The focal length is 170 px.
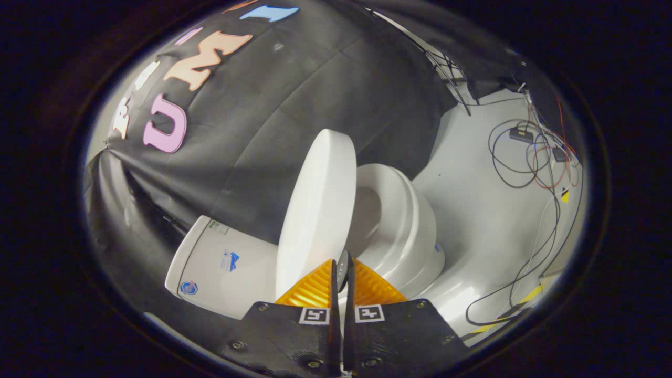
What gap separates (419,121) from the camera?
2.149 ft

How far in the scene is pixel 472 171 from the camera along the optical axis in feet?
1.61

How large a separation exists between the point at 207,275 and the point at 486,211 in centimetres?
83.0

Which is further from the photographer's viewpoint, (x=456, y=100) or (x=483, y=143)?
(x=456, y=100)

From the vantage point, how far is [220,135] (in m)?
0.53

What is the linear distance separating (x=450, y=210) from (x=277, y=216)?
30.11 inches

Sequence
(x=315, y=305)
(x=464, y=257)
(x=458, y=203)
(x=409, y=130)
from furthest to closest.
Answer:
1. (x=409, y=130)
2. (x=458, y=203)
3. (x=464, y=257)
4. (x=315, y=305)

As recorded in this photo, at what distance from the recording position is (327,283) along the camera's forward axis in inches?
3.81

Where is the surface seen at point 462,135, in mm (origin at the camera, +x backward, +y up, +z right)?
(-595, 313, 550)

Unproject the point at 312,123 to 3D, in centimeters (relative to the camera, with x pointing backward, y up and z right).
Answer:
(-58.8, 31.0, -10.8)

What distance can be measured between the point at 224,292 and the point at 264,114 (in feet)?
2.22

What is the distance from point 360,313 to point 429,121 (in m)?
0.88

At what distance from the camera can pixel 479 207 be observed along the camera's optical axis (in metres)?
0.41

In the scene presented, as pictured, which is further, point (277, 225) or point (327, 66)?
point (277, 225)

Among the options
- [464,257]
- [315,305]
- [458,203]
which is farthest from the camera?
[458,203]

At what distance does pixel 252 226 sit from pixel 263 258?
402 mm

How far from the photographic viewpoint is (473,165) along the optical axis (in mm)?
494

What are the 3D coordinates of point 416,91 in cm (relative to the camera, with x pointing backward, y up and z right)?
(-58.5, 53.9, 34.0)

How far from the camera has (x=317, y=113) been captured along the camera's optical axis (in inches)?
22.28

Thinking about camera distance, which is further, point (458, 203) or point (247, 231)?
point (247, 231)

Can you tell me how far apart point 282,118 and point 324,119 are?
0.16 metres

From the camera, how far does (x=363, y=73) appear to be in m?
0.50

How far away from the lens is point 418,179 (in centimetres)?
70.6
